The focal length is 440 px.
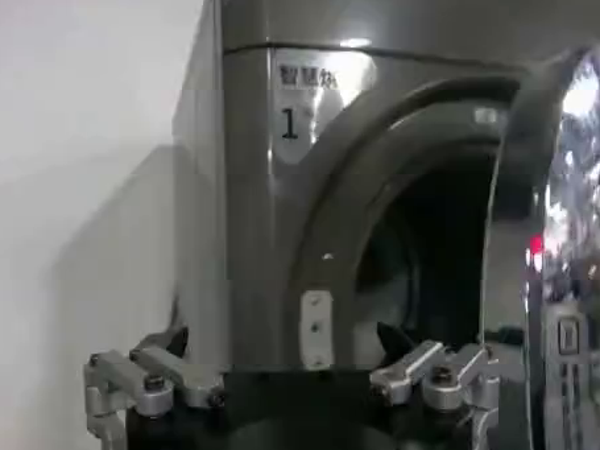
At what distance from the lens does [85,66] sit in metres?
1.220

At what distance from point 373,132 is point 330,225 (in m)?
0.120

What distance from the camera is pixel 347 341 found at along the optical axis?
484 mm

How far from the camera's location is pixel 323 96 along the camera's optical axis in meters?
0.495

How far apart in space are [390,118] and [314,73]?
0.104 m

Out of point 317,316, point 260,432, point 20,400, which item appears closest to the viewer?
point 260,432

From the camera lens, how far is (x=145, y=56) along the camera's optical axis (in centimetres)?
128.7

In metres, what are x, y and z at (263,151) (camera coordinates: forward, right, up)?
(0.477, -0.041, 0.081)

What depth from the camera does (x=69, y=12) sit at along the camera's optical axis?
122.1 cm

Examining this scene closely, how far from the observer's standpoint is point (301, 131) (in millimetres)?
486

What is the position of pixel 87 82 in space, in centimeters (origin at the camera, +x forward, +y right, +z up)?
(121.6, -61.4, 41.2)

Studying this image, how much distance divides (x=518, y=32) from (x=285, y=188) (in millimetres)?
395

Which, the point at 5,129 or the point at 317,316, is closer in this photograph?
the point at 317,316

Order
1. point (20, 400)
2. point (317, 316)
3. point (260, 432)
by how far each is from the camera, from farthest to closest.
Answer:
point (20, 400) → point (317, 316) → point (260, 432)

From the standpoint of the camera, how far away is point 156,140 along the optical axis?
126.7 centimetres

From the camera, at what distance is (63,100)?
46.77 inches

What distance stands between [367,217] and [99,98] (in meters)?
1.031

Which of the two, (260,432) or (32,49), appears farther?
(32,49)

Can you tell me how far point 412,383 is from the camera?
15.1cm

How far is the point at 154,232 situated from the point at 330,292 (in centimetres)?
87.6

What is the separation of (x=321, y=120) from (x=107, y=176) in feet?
3.003

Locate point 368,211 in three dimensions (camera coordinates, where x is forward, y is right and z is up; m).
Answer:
(0.516, 0.079, 0.015)

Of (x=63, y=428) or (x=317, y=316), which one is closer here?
(x=317, y=316)
